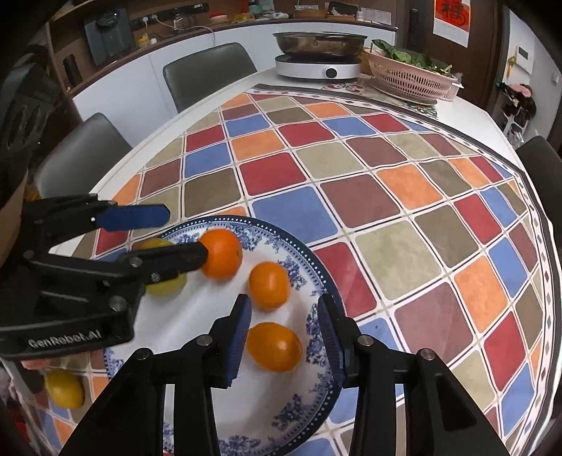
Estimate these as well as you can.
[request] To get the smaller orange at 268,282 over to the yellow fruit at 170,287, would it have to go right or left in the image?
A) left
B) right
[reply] A
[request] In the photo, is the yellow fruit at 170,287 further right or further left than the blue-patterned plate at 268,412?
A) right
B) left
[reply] B
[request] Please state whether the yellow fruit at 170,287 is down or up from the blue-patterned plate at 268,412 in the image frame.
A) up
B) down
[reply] A
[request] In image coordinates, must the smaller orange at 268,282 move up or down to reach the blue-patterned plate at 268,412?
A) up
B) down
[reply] B
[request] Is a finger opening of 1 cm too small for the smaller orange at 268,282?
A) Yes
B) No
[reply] A
